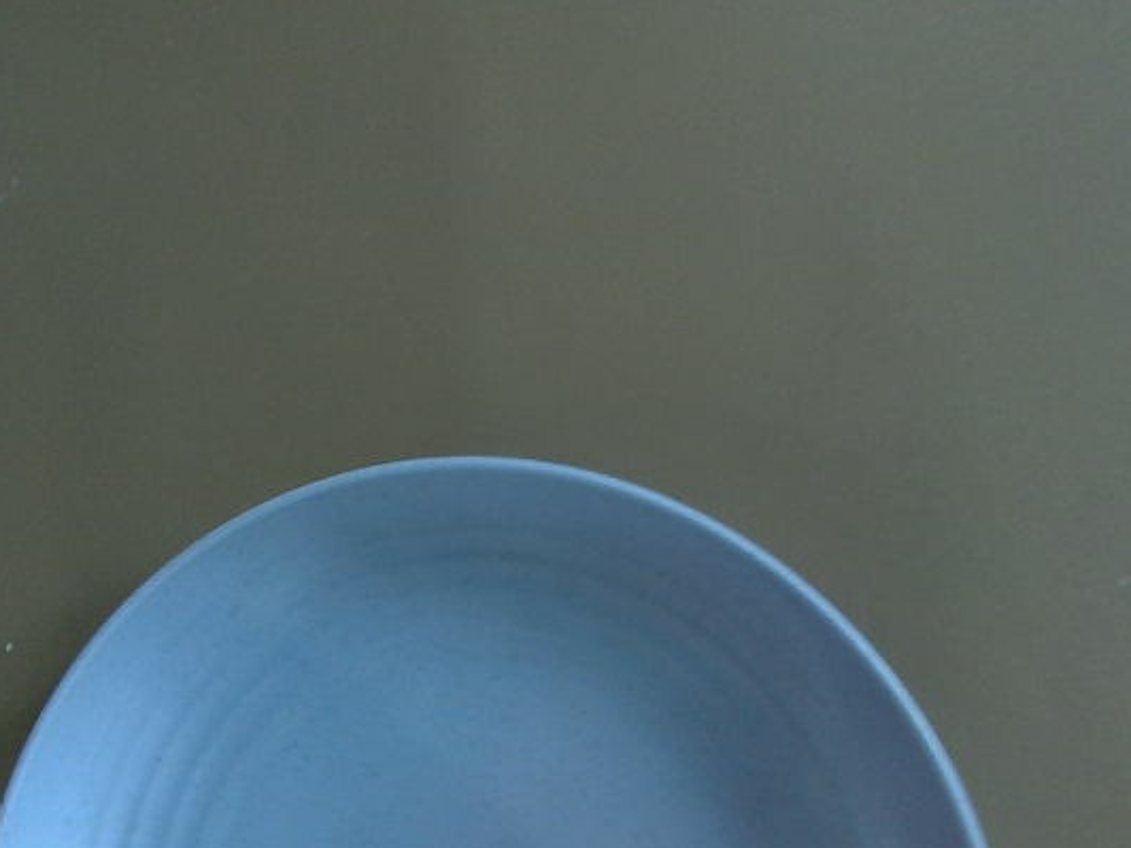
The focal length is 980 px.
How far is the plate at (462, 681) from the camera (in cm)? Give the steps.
True size ≈ 20.4 cm
Edges: (37, 726), (930, 726)
Size in pixels = 930 − 37 = 893 px
Distance = focal length × true size / size in pixels = 980 × 20.4 / 893 = 22.4 cm
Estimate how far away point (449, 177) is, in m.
0.266
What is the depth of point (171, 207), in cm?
28.1
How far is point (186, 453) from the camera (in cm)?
27.2
